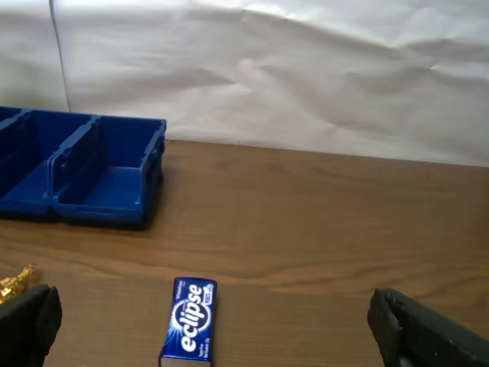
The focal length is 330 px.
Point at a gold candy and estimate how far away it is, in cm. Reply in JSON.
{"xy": [10, 286], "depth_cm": 28.3}
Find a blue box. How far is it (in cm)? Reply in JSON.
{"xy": [189, 339], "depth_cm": 24.7}
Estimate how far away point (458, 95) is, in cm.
55.1
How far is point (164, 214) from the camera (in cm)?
41.7
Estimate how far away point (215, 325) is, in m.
0.284
